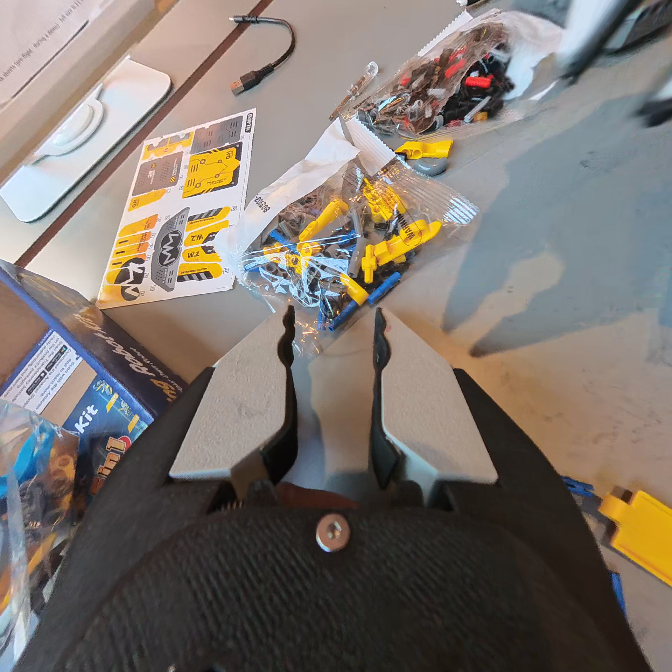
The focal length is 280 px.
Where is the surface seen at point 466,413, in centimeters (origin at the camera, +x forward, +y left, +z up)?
(7.7, -3.6, -2.1)

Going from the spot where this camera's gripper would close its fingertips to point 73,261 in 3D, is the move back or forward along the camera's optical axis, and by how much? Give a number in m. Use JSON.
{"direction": "forward", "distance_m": 0.105}

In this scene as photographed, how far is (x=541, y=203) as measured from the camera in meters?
0.163

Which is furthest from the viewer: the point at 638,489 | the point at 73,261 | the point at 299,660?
the point at 73,261

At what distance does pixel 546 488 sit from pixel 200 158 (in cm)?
32.6

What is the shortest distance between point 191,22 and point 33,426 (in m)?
0.493

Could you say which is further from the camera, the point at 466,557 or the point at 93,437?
the point at 93,437

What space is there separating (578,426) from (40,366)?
34.6 cm

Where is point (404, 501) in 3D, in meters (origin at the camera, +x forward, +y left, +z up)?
(0.057, -0.014, -0.034)

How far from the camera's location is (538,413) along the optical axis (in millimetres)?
130

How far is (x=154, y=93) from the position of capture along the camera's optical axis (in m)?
0.312

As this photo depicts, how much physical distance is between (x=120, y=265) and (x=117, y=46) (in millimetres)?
185

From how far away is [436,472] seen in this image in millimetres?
63

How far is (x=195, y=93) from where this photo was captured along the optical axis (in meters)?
0.298

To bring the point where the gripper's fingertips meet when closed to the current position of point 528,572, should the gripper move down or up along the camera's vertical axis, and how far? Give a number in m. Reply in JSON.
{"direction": "down", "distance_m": 0.053}

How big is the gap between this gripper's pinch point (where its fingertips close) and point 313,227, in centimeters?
5.5

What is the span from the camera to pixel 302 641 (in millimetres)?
39

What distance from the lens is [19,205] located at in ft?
1.005

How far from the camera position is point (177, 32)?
14.04 inches

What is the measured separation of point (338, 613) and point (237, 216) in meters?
0.238

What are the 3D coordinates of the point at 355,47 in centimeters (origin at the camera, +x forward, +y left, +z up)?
(25.5, -1.8, 26.0)

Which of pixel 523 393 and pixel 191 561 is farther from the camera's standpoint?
pixel 523 393

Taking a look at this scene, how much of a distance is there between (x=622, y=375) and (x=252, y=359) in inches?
6.33

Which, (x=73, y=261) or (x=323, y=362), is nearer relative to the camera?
(x=323, y=362)

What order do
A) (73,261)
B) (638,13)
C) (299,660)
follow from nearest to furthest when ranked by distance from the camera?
(299,660)
(638,13)
(73,261)

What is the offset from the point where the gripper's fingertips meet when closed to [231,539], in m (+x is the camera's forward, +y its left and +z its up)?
(-0.103, 0.018, -0.050)

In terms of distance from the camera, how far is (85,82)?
23.2 cm
